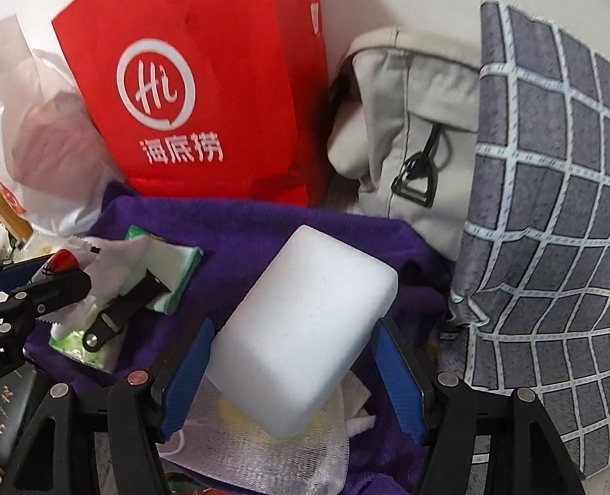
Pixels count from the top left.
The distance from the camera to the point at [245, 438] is 12 cm.
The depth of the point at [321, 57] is 21 cm.
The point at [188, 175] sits 25 cm from the camera.
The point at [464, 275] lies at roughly 15 cm from the camera.
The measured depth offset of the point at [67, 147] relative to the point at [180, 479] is 10 cm.
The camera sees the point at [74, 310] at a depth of 13 cm.
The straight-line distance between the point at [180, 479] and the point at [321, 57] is 35 cm.
